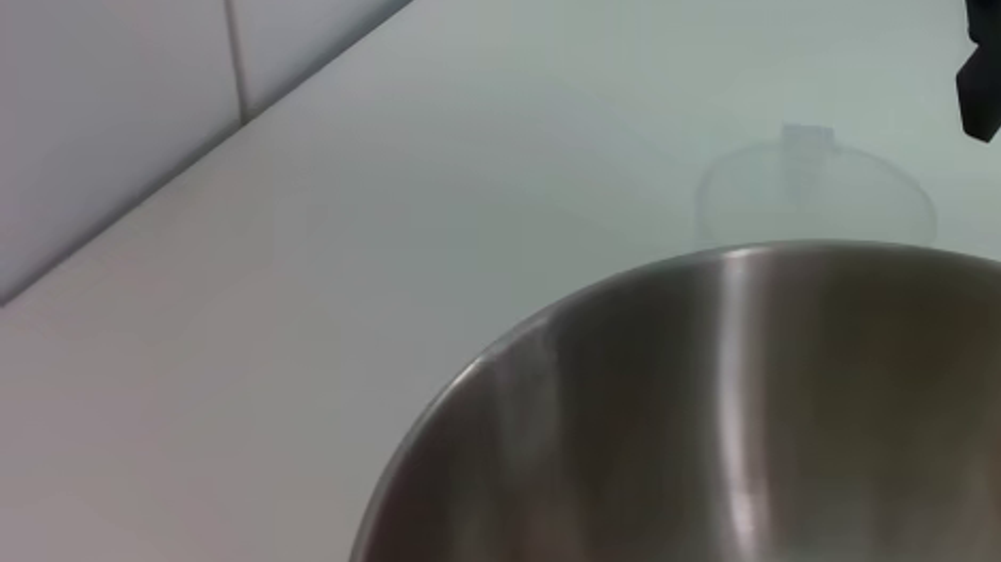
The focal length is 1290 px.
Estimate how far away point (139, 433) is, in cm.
39.5
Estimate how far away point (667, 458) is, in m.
0.34
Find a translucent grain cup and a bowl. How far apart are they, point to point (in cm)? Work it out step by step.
Translucent grain cup: at (818, 190), depth ≈ 51.9 cm
Bowl: at (855, 382), depth ≈ 35.0 cm
Difference across the image ≈ 5.1 cm
Depth difference = 51.9 - 35.0 = 16.9 cm
Total distance = sqrt(difference across the image^2 + depth difference^2) = sqrt(5.1^2 + 16.9^2) = 17.7 cm
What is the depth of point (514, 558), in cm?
30.4
